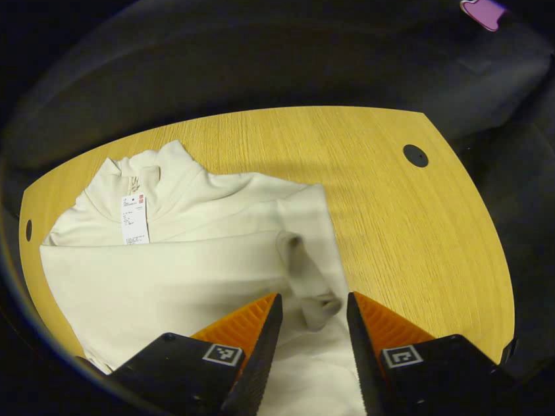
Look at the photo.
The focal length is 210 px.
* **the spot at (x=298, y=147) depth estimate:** 312 millimeters
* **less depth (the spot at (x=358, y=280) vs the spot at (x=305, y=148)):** the spot at (x=358, y=280)
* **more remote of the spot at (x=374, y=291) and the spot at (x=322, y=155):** the spot at (x=322, y=155)
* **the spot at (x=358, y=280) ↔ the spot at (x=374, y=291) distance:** 30 millimeters
